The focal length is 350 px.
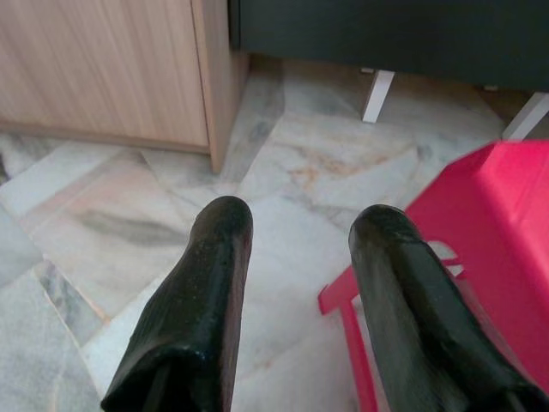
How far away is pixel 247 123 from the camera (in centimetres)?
89.6

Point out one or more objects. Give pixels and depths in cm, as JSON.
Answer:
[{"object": "floor", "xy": [129, 223], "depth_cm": 70.4}]

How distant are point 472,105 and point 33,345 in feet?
3.923

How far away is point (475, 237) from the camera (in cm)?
26.3

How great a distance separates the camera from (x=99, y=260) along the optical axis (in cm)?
65.4

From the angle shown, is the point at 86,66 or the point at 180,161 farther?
the point at 180,161

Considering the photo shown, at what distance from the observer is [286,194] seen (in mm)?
778

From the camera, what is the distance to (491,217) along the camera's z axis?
0.819 feet

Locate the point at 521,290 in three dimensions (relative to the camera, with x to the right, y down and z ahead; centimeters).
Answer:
(15.6, 5.4, 22.3)

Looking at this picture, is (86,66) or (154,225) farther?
(154,225)

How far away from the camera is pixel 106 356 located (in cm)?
56.2

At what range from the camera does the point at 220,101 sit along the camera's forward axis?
0.685 m

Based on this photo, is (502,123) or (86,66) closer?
(86,66)

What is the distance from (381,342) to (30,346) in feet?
2.212

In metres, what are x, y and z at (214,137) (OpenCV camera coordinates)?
(-0.130, -0.137, 0.699)

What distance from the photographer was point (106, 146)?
0.813 m

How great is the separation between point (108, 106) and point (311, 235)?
47.1 cm

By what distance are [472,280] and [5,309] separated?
70.7 centimetres
